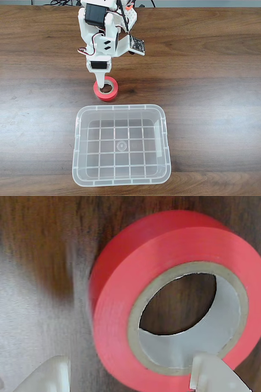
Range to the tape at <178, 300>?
The depth is 15.0cm.

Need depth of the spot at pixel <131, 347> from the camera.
It's about 12.0cm away.

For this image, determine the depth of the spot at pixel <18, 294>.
About 13.0cm.

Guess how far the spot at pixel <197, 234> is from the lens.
10.5cm.

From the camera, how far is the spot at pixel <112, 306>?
The depth is 10.9cm.

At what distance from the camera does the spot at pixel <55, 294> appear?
I'd say 13.5cm.

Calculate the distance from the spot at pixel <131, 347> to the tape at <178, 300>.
Just about 4.6cm.

